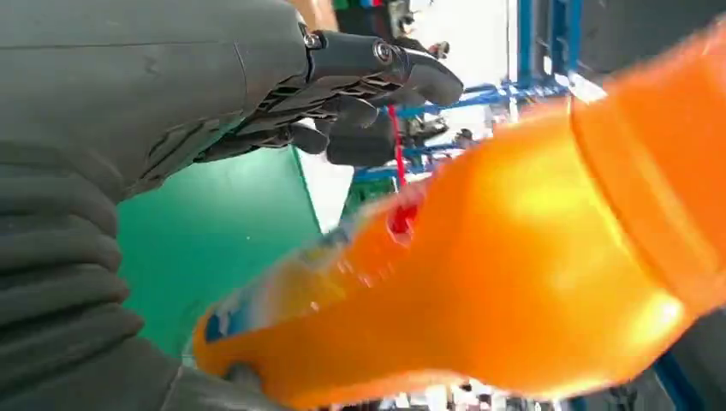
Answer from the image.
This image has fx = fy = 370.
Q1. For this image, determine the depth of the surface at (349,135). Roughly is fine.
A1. That's 102 centimetres.

